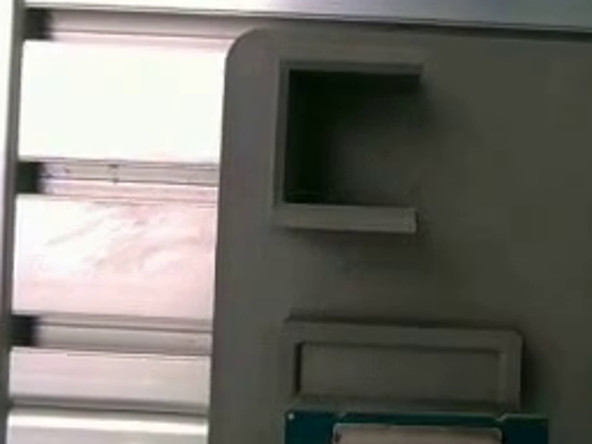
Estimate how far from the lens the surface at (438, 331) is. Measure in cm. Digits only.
22.0

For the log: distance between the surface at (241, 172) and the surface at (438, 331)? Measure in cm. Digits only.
6.3

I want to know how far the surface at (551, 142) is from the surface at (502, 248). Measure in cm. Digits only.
2.9

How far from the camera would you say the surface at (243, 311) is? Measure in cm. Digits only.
23.3

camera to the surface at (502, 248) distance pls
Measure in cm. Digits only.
22.8

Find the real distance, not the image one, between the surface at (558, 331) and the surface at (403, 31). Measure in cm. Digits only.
8.6

